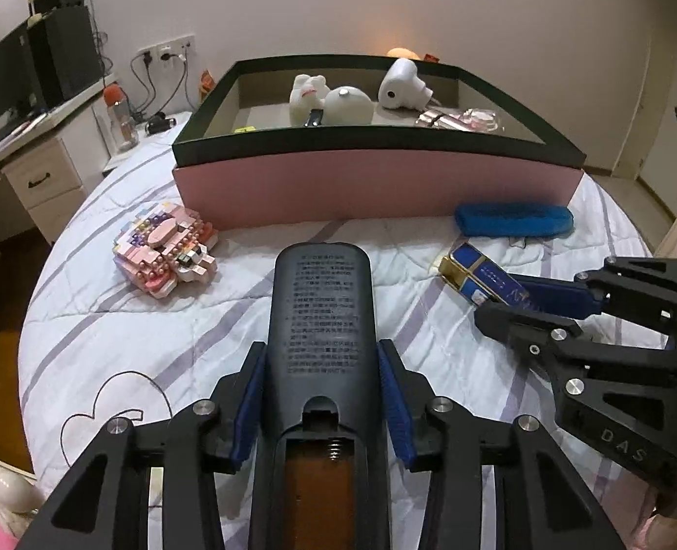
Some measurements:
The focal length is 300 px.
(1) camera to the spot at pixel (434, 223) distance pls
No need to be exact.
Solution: roughly 18 cm
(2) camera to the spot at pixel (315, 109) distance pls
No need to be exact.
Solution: roughly 20 cm
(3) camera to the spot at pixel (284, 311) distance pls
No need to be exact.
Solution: roughly 12 cm
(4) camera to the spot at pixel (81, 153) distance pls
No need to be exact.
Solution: roughly 62 cm
